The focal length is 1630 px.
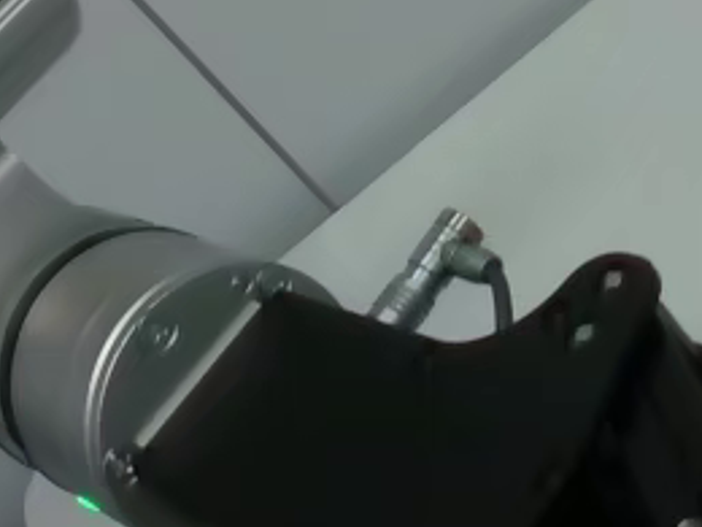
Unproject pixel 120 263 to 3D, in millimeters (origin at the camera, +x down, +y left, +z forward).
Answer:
(0, 32, 228)

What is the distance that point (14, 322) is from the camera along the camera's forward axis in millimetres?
233

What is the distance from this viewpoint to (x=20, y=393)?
0.23 meters

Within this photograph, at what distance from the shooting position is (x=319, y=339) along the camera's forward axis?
0.21 metres

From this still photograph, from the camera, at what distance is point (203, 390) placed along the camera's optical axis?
0.723ft

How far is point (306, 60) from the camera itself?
600 mm

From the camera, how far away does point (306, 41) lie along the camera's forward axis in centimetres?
59.6

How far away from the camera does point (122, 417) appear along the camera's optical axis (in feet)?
0.71

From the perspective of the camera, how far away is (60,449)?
22.6 centimetres

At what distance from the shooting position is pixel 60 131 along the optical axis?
0.59 meters
